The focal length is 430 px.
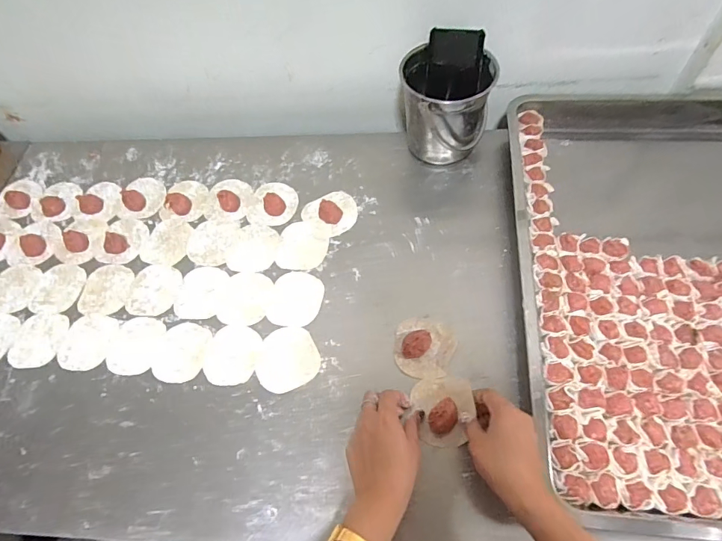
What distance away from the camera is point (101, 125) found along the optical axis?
834 millimetres

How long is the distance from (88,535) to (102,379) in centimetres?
17.5

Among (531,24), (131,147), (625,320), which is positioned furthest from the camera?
(131,147)

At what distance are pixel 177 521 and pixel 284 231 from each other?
15.27 inches

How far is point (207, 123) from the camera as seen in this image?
0.81 m

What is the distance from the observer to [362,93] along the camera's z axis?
0.73 m

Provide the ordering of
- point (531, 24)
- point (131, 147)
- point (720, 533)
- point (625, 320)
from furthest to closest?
point (131, 147) > point (531, 24) > point (625, 320) > point (720, 533)

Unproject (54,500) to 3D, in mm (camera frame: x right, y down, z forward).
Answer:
(-352, 264, 493)

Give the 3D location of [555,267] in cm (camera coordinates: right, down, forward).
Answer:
(24.9, -0.3, 54.9)

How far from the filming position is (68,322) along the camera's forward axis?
60.0cm

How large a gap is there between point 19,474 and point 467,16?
2.803 ft

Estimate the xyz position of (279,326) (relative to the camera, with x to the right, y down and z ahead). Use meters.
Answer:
(-0.108, 0.074, 0.573)

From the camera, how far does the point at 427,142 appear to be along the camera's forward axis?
2.234 ft

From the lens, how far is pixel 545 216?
0.58 m

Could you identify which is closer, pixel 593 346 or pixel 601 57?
pixel 593 346

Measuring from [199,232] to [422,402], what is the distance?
41.7 centimetres

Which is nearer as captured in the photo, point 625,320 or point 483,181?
point 625,320

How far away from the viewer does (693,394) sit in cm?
46.1

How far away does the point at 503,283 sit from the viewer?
23.07 inches

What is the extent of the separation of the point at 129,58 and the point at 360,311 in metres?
0.64

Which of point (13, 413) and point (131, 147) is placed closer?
point (13, 413)

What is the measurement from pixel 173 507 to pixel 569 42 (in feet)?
2.67

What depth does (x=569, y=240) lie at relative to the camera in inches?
22.09
